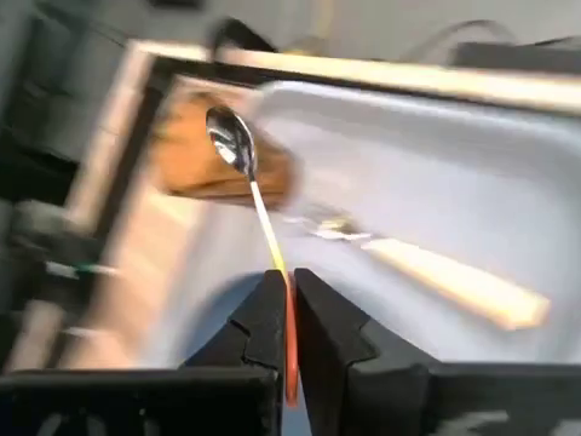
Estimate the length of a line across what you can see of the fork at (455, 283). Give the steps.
Real span: about 19.7 cm
Opposite edges: (299, 218), (542, 320)
Span in pixels = sqrt((542 - 299)^2 + (320 - 218)^2) = 264 px
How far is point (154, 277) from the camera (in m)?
0.52
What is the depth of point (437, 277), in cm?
27.2
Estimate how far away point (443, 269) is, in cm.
27.3
